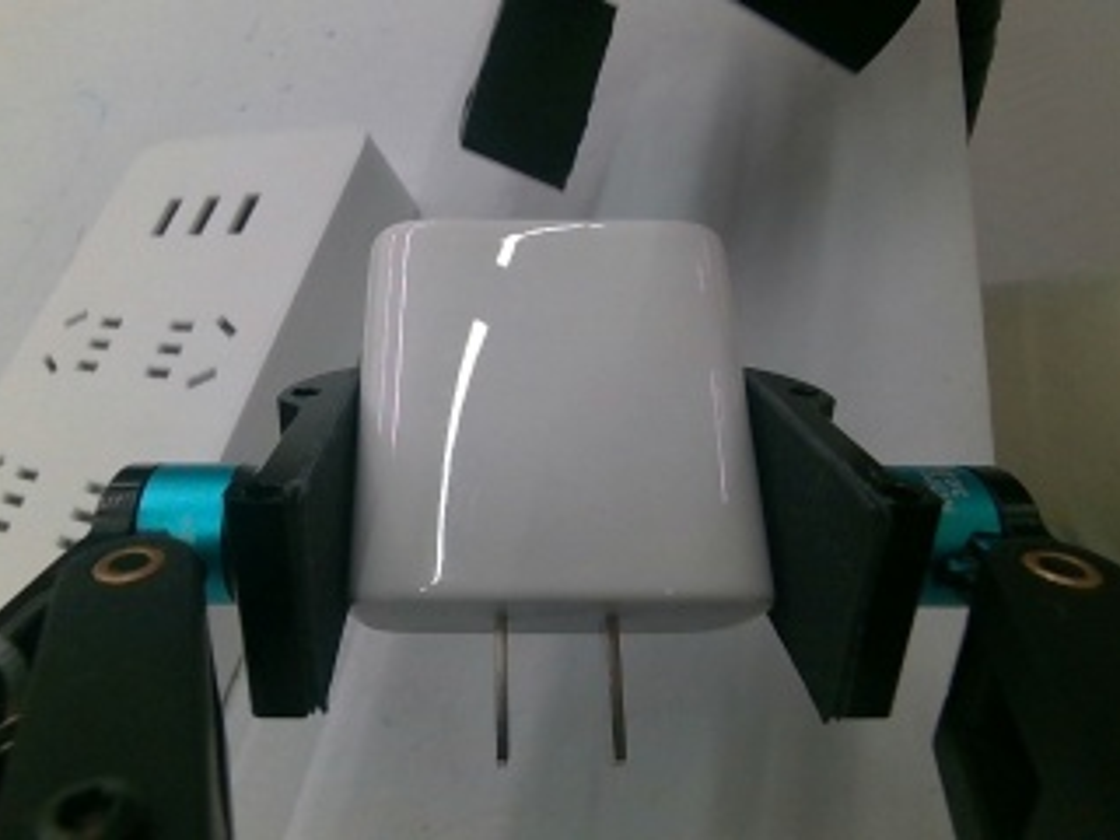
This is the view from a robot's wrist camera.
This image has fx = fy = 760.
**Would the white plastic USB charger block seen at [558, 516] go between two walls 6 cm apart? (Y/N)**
Y

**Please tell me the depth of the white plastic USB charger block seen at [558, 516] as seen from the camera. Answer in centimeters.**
7.8 cm

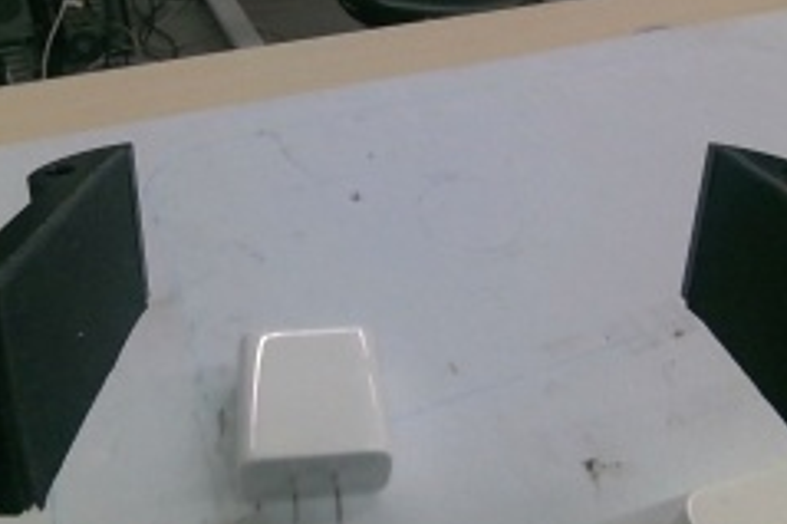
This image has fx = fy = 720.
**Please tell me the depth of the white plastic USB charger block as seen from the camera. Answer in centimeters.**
22.4 cm

